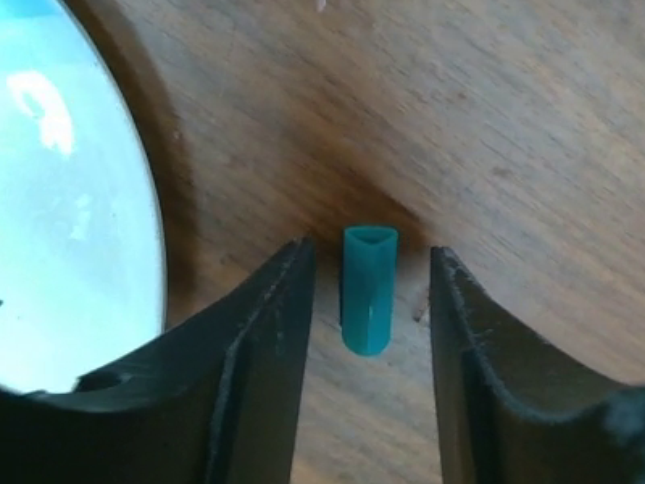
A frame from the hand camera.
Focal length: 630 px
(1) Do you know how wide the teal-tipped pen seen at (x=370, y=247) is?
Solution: Close to 0.013 meters.
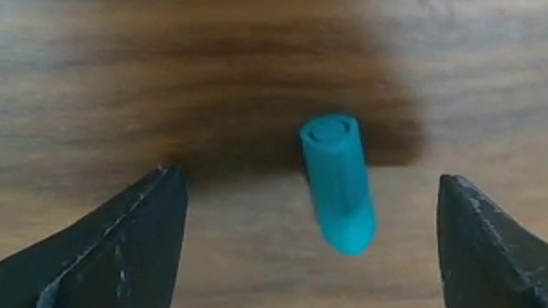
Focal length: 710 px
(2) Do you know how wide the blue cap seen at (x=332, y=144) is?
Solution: Close to 0.012 meters.
